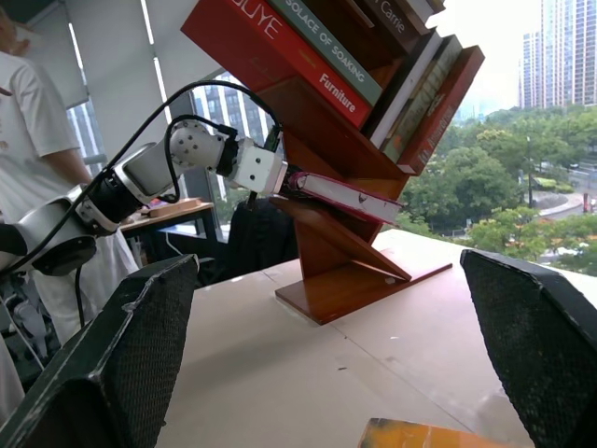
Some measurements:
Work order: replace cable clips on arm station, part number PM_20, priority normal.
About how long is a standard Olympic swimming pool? A standard Olympic swimming pool is 50 metres long.
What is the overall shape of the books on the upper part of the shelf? The books are rectangular.
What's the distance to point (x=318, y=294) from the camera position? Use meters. 0.575 metres
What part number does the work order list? The part number listed is PM_20.
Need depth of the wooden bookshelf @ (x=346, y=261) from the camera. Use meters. 0.672 metres
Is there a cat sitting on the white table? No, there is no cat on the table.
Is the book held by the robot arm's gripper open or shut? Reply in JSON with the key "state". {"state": "shut"}
